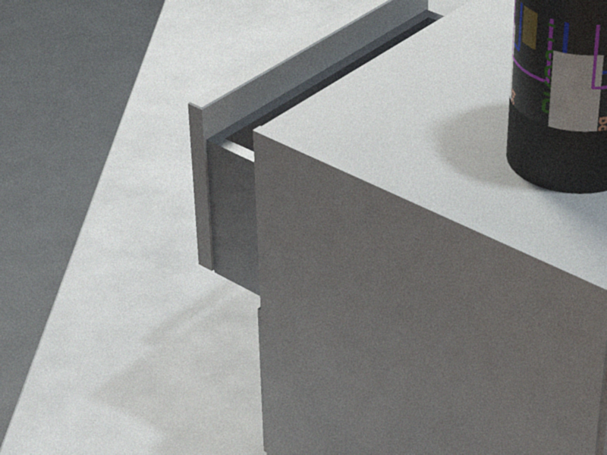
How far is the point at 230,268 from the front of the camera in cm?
109.9

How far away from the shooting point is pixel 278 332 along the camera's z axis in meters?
1.076

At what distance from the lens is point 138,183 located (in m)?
1.452

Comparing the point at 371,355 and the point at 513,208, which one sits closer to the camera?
the point at 513,208

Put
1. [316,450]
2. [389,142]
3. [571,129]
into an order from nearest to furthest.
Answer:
[571,129], [389,142], [316,450]

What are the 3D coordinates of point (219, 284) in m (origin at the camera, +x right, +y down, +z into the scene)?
(-0.064, 0.044, 1.333)

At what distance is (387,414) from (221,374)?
9.15 inches

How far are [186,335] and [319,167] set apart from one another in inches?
13.30

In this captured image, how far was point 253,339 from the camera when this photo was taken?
1.276m

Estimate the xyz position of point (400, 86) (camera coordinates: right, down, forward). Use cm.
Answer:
(5.9, -8.5, 104.2)

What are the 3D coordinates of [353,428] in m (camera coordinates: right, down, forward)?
(0.031, 0.124, 1.068)

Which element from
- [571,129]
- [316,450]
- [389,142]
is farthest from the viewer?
[316,450]

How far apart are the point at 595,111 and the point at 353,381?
9.39 inches

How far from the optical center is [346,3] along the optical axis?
1.711 metres

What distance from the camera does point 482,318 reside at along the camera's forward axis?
94.3 cm

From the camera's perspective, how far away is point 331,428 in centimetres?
108.4

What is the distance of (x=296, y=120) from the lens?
1.012m

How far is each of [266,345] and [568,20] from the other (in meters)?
0.316

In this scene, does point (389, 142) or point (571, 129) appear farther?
point (389, 142)

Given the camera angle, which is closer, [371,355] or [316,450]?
[371,355]

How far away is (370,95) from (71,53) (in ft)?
7.899

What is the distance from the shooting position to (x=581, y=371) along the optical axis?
35.81 inches
